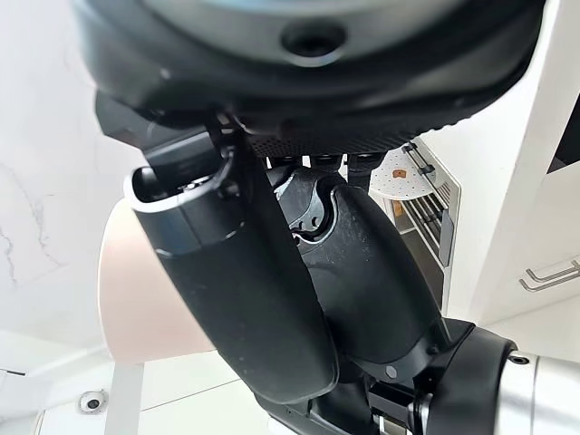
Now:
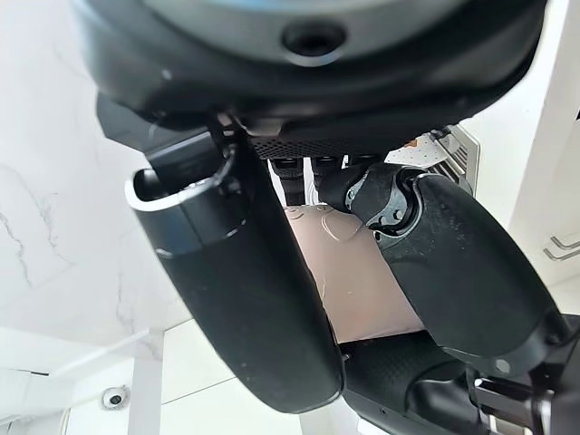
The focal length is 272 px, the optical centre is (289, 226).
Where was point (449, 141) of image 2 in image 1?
[435, 176]
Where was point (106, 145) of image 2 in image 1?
[105, 152]
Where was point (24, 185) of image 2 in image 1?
[19, 185]
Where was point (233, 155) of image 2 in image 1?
on the gripper
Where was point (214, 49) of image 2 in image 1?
on the gripper
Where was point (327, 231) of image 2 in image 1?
hidden
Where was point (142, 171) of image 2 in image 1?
on the gripper
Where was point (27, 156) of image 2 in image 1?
[26, 157]
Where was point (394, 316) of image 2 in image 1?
hidden
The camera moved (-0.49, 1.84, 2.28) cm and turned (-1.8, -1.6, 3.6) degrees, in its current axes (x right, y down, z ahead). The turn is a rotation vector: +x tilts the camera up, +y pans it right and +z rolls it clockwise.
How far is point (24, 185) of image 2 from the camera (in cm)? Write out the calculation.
Match in image 1: (19, 185)
Lens distortion: small
With the camera's turn undone = (19, 185) rotated by (1.8, 1.6, -3.6) degrees = (30, 194)
Shift in y = 194 - 185 = 9 px, too small to triangulate
Estimated depth ~ 65.5 cm
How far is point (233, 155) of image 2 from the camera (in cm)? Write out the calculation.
Match in image 1: it moves with the camera, so can't triangulate
Estimated depth ~ 6.0 cm
